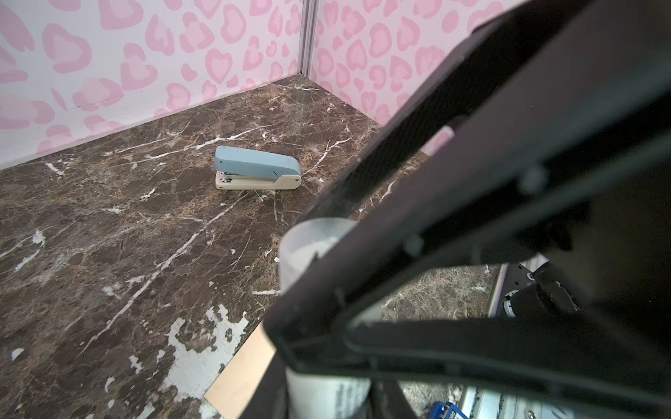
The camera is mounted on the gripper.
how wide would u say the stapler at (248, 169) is roughly 65 mm
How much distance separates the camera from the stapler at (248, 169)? roughly 401 mm
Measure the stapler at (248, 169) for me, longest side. roughly 140 mm
